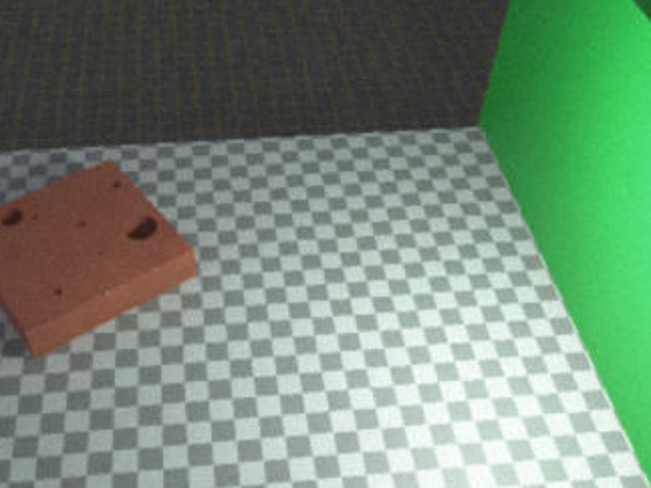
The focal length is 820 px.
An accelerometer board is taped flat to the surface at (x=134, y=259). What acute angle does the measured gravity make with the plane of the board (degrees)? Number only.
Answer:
90
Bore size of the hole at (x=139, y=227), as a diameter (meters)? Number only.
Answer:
0.04
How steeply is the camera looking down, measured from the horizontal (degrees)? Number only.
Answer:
46
